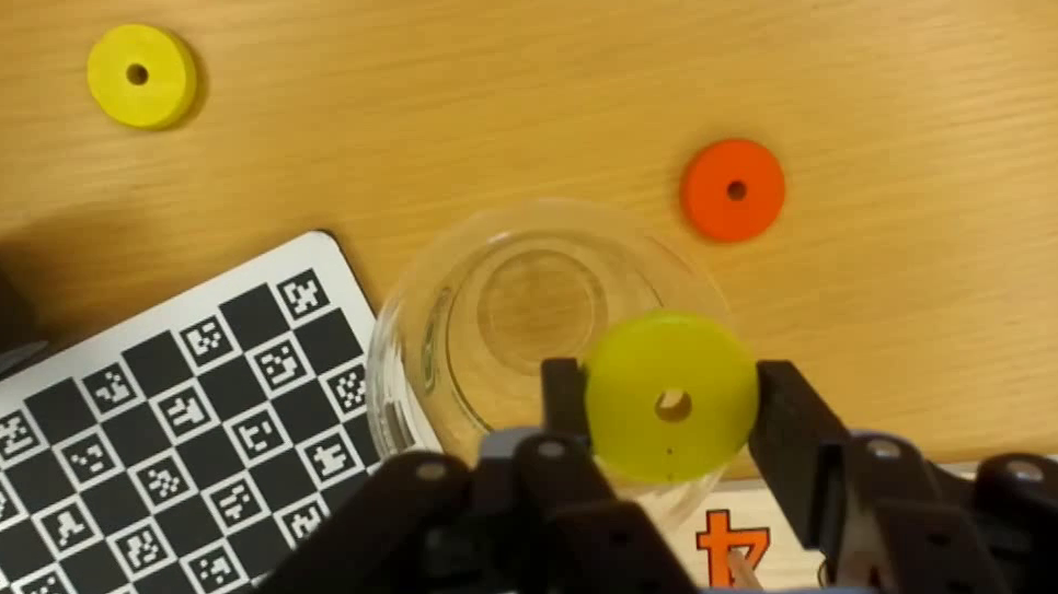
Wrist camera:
Given a maximum jaw aperture of 2 cm, is the yellow disc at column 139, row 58 narrow enough to be grasped between the jaws? Yes or no?
no

How far should the black-and-white marker board at column 90, row 503 move left/right, up/down and forward/back, in the camera's frame, to reach where the yellow disc at column 139, row 58 is? I need it in cm.
right 3.0 cm; up 16.2 cm; back 2.4 cm

